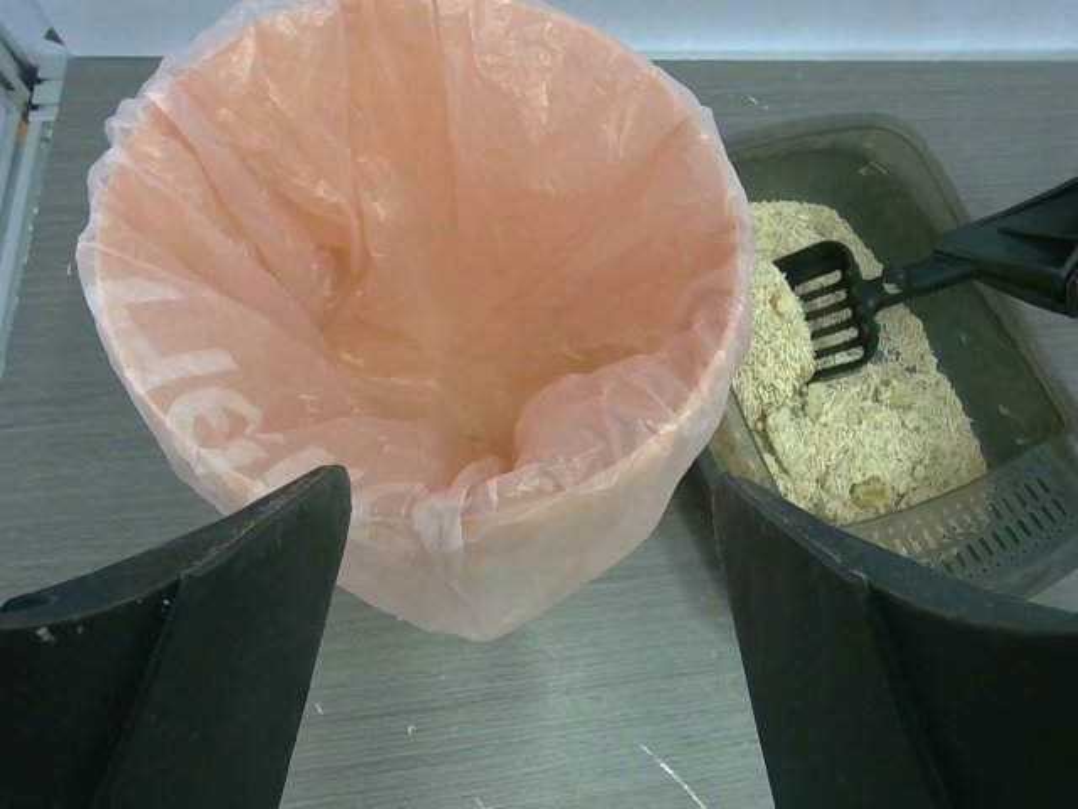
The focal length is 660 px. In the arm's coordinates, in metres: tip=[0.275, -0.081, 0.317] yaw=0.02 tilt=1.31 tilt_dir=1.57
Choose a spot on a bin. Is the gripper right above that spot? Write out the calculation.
Bin: at (423, 305)
Spot straight below the gripper: (512, 536)
Gap right in the image: about -0.048 m
Gap up in the image: about 0.177 m
Image right, in the arm's axes = (cos(yaw), sin(yaw)) = (cos(0.02), sin(0.02)) = (1.000, 0.020)
Image up, in the arm's axes = (-sin(yaw), cos(yaw)) = (-0.020, 1.000)
Move = gap right * image right + gap up * image up = -0.048 * (1.000, 0.020) + 0.177 * (-0.020, 1.000) = (-0.052, 0.176) m
Target = tip + move = (0.275, -0.081) + (-0.052, 0.176) = (0.223, 0.095) m
Length of the move = sqrt((-0.052)^2 + 0.176^2) = 0.184 m
Lined up (within 0.02 m)? 0.184 >= 0.02, so no
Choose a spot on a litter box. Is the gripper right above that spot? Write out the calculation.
Litter box: at (1011, 506)
Spot straight below the gripper: (512, 536)
Gap right in the image: about 0.319 m
Gap up in the image: about 0.067 m
Image right, in the arm's axes = (cos(yaw), sin(yaw)) = (cos(0.02), sin(0.02)) = (1.000, 0.020)
Image up, in the arm's axes = (-sin(yaw), cos(yaw)) = (-0.020, 1.000)
Move = gap right * image right + gap up * image up = 0.319 * (1.000, 0.020) + 0.067 * (-0.020, 1.000) = (0.318, 0.073) m
Target = tip + move = (0.275, -0.081) + (0.318, 0.073) = (0.593, -0.008) m
Length of the move = sqrt(0.318^2 + 0.073^2) = 0.326 m
Lined up (within 0.02 m)? 0.326 >= 0.02, so no
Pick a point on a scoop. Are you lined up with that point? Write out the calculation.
Scoop: at (834, 305)
Spot straight below the gripper: (512, 536)
Gap right in the image: about 0.239 m
Gap up in the image: about 0.217 m
Image right, in the arm's axes = (cos(yaw), sin(yaw)) = (cos(0.02), sin(0.02)) = (1.000, 0.020)
Image up, in the arm's axes = (-sin(yaw), cos(yaw)) = (-0.020, 1.000)
Move = gap right * image right + gap up * image up = 0.239 * (1.000, 0.020) + 0.217 * (-0.020, 1.000) = (0.235, 0.222) m
Target = tip + move = (0.275, -0.081) + (0.235, 0.222) = (0.510, 0.141) m
Length of the move = sqrt(0.235^2 + 0.222^2) = 0.323 m
Lined up (within 0.02 m)? 0.323 >= 0.02, so no
